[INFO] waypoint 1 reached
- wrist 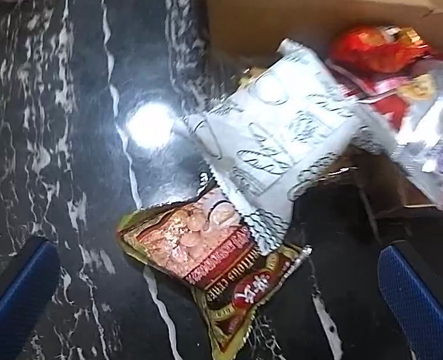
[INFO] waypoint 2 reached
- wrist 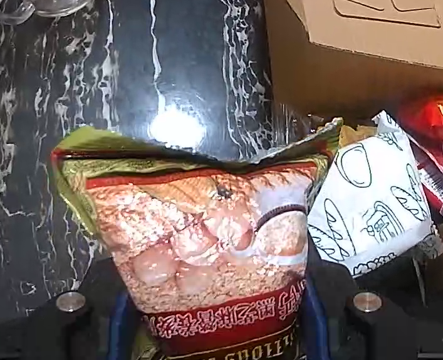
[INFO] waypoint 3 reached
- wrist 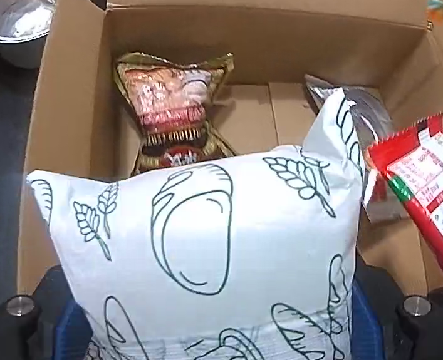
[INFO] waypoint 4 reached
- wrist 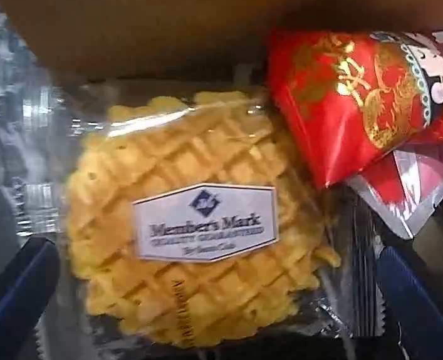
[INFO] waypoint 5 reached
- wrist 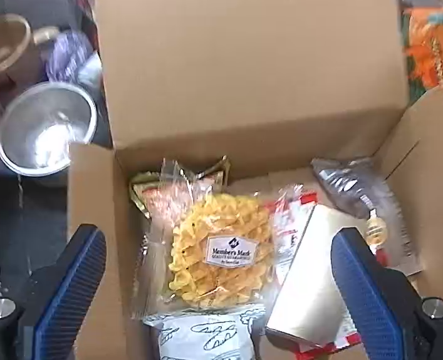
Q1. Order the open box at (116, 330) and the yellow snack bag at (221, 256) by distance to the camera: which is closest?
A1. The open box.

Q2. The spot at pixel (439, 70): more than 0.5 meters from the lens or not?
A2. Yes.

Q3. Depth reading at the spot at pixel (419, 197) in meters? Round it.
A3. Approx. 0.29 meters.

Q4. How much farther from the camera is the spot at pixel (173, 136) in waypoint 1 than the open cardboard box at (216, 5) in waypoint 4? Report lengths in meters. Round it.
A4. 0.18 meters.

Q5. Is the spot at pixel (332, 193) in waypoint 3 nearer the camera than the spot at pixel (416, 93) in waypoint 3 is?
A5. Yes.

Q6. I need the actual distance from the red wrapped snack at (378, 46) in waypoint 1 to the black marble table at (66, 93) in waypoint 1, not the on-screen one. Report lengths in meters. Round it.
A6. Approx. 0.22 meters.

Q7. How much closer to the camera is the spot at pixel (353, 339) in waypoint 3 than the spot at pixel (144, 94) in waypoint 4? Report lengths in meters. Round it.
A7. 0.03 meters.

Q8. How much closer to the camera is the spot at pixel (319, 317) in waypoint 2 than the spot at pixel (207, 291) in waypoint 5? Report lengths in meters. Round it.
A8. 0.18 meters.

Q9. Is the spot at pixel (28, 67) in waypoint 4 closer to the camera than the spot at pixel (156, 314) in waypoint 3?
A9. No.

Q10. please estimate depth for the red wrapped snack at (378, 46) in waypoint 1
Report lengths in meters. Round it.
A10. Approx. 0.21 meters.

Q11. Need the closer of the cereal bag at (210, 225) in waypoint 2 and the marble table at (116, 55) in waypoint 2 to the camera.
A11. The cereal bag.

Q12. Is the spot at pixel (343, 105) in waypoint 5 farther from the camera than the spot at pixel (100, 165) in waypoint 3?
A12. Yes.

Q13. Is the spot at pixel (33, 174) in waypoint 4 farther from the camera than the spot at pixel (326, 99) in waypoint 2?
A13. No.

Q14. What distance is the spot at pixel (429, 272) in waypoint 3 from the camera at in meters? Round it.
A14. Approx. 0.26 meters.

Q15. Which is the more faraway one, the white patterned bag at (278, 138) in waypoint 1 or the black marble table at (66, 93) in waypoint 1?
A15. The black marble table.

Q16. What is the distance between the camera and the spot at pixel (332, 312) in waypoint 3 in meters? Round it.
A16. Approx. 0.08 meters.

